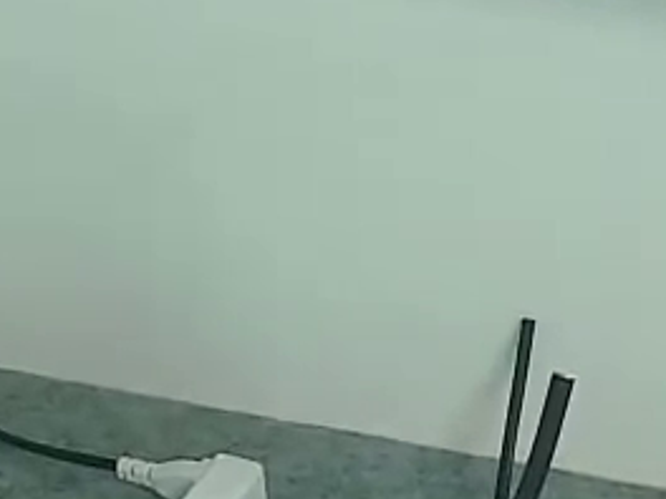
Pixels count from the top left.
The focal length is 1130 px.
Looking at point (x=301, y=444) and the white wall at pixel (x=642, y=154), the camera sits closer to the white wall at pixel (x=642, y=154).
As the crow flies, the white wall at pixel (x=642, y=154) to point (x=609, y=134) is 14 mm.
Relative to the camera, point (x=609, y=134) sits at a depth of 386 mm.
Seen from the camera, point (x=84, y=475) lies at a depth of 469 mm.
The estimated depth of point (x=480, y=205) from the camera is 415 mm.
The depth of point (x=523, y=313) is 437 mm.
